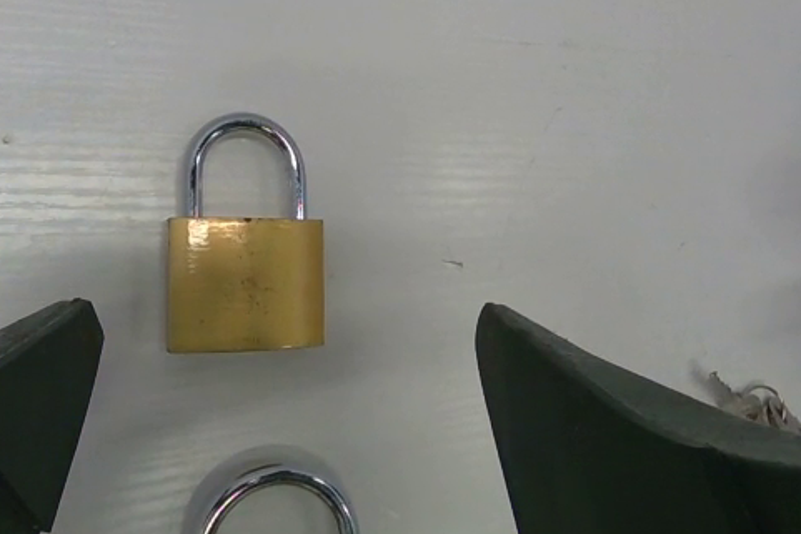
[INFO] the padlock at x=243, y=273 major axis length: 73 mm
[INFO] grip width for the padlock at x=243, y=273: 46 mm
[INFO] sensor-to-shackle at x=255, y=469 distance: 204 mm
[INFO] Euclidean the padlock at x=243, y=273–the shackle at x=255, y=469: 63 mm
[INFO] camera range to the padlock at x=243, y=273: 193 mm
